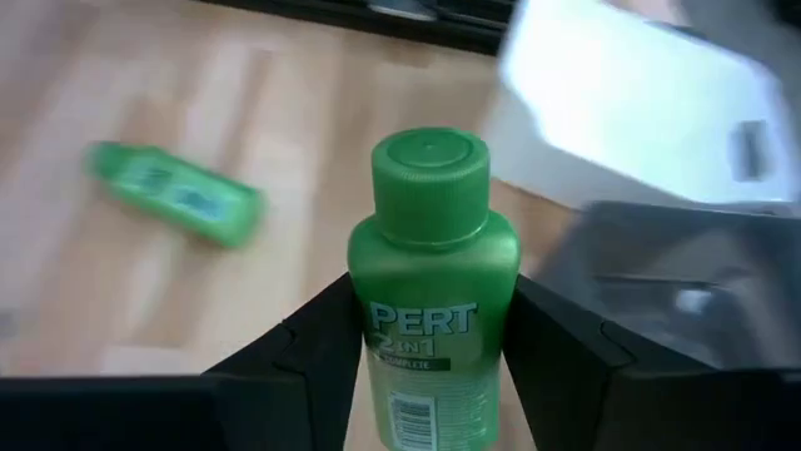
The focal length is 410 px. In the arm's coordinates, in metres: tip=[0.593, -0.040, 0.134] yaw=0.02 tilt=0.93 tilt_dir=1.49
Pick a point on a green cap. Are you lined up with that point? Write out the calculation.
Green cap: at (429, 160)
Where the gripper would land if it went straight down: (438, 292)
Gap right in the image ≈ -0.011 m
Gap up in the image ≈ 0.009 m
Image right, in the arm's axes = (cos(yaw), sin(yaw)) = (cos(0.02), sin(0.02)) = (1.000, 0.020)
Image up, in the arm's axes = (-sin(yaw), cos(yaw)) = (-0.020, 1.000)
Move = gap right · image right + gap up · image up = -0.011 · (1.000, 0.020) + 0.009 · (-0.020, 1.000) = (-0.011, 0.009) m
New position = tip + move = (0.593, -0.040) + (-0.011, 0.009) = (0.582, -0.031) m
Length of the move = √((-0.011)² + 0.009²) = 0.014 m
Lined up (within 0.02 m)? 0.014 < 0.02, so yes
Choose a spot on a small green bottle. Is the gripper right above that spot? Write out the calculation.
Small green bottle: at (434, 246)
Where the gripper would land if it went straight down: (438, 292)
Gap right in the image ≈ -0.008 m
Gap up in the image ≈ -0.003 m
Image right, in the arm's axes = (cos(yaw), sin(yaw)) = (cos(0.02), sin(0.02)) = (1.000, 0.020)
Image up, in the arm's axes = (-sin(yaw), cos(yaw)) = (-0.020, 1.000)
Move = gap right · image right + gap up · image up = -0.008 · (1.000, 0.020) + (-0.003) · (-0.020, 1.000) = (-0.008, -0.003) m
New position = tip + move = (0.593, -0.040) + (-0.008, -0.003) = (0.585, -0.043) m
Length of the move = √((-0.008)² + (-0.003)²) = 0.009 m
Lined up (within 0.02 m)? 0.009 < 0.02, so yes
